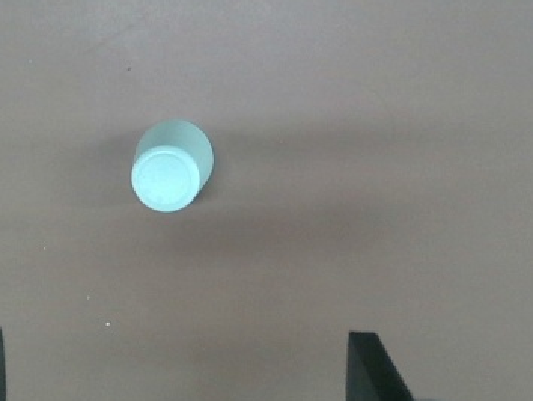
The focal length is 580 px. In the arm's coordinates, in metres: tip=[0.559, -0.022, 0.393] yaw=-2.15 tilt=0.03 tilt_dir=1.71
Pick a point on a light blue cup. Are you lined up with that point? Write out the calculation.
Light blue cup: at (175, 153)
Going straight down, the gripper lands at: (214, 140)
Error right in the image ≈ -0.029 m
Error up in the image ≈ 0.004 m
Image right, in the arm's axes = (cos(yaw), sin(yaw)) = (cos(-2.15), sin(-2.15)) = (-0.547, -0.837)
Image up, in the arm's axes = (-sin(yaw), cos(yaw)) = (0.837, -0.547)
Move = error right * image right + error up * image up = -0.029 * (-0.547, -0.837) + 0.004 * (0.837, -0.547) = (0.019, 0.022) m
Goal = tip + move = (0.559, -0.022) + (0.019, 0.022) = (0.578, 0.000) m
Distance to move = sqrt(0.019^2 + 0.022^2) = 0.029 m
Lined up (within 0.02 m)? 0.029 >= 0.02, so no
